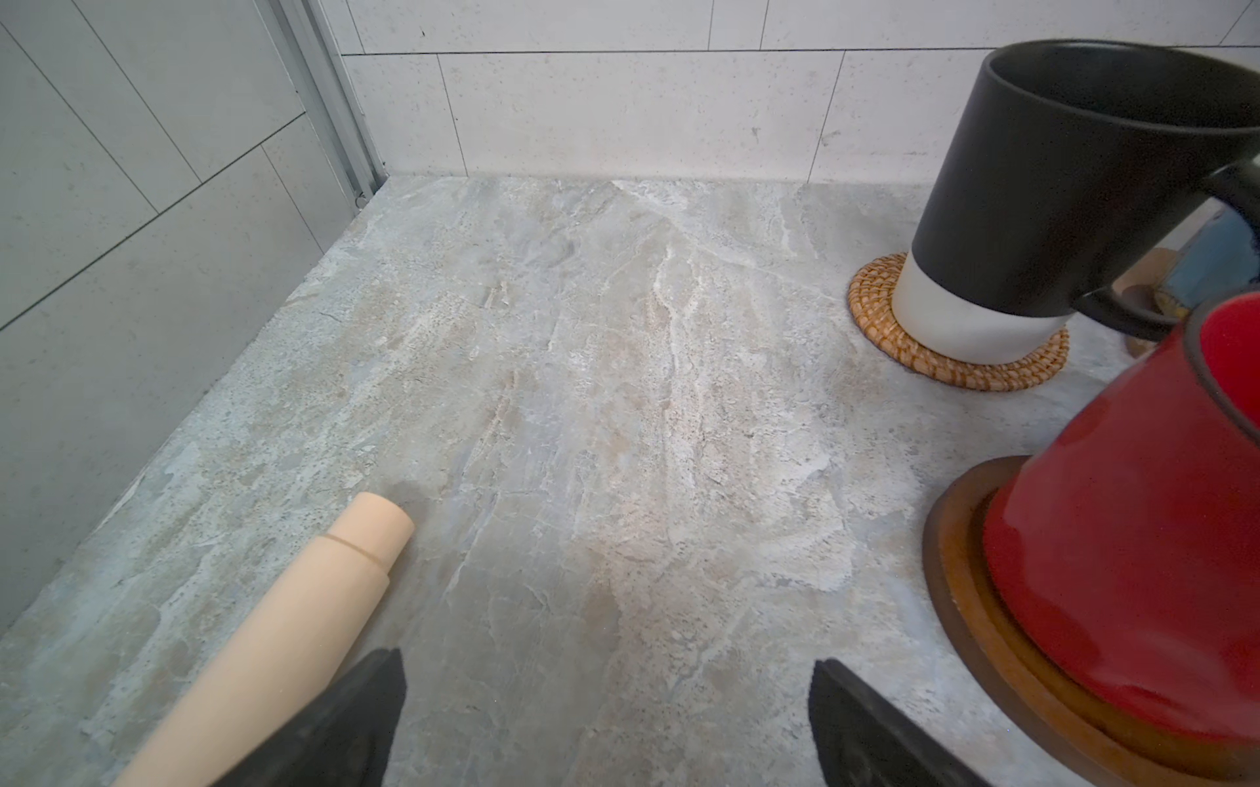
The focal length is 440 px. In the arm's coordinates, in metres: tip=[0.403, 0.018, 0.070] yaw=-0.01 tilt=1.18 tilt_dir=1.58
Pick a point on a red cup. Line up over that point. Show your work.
Red cup: at (1122, 526)
Going straight down, the gripper lands at: (614, 727)
Offset right in the image ≈ 0.130 m
Offset up in the image ≈ 0.029 m
Image right, in the arm's axes = (cos(yaw), sin(yaw)) = (cos(-0.01), sin(-0.01)) = (1.000, -0.010)
Image up, in the arm's axes = (-sin(yaw), cos(yaw)) = (0.010, 1.000)
Move = offset right × image right + offset up × image up = 0.130 × (1.000, -0.010) + 0.029 × (0.010, 1.000) = (0.130, 0.028) m
Goal = tip + move = (0.403, 0.018) + (0.130, 0.028) = (0.533, 0.046) m
Distance to move = √(0.130² + 0.028²) = 0.133 m
Lined up before moving (within 0.02 m)? 0.133 ≥ 0.02, so no
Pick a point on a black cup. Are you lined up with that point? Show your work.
Black cup: at (1104, 132)
Going straight down, the gripper lands at: (614, 727)
Offset right in the image ≈ 0.164 m
Offset up in the image ≈ 0.134 m
Image right, in the arm's axes = (cos(yaw), sin(yaw)) = (cos(-0.01), sin(-0.01)) = (1.000, -0.010)
Image up, in the arm's axes = (-sin(yaw), cos(yaw)) = (0.010, 1.000)
Move = offset right × image right + offset up × image up = 0.164 × (1.000, -0.010) + 0.134 × (0.010, 1.000) = (0.165, 0.132) m
Goal = tip + move = (0.403, 0.018) + (0.165, 0.132) = (0.568, 0.150) m
Distance to move = √(0.165² + 0.132²) = 0.211 m
Lined up (within 0.02 m)? 0.211 ≥ 0.02, so no
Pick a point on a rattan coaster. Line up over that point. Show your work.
Rattan coaster: at (873, 285)
Going straight down, the gripper lands at: (614, 727)
Offset right in the image ≈ 0.159 m
Offset up in the image ≈ 0.204 m
Image right, in the arm's axes = (cos(yaw), sin(yaw)) = (cos(-0.01), sin(-0.01)) = (1.000, -0.010)
Image up, in the arm's axes = (-sin(yaw), cos(yaw)) = (0.010, 1.000)
Move = offset right × image right + offset up × image up = 0.159 × (1.000, -0.010) + 0.204 × (0.010, 1.000) = (0.161, 0.202) m
Goal = tip + move = (0.403, 0.018) + (0.161, 0.202) = (0.564, 0.220) m
Distance to move = √(0.161² + 0.202²) = 0.258 m
Lined up before moving (within 0.02 m)? 0.258 ≥ 0.02, so no
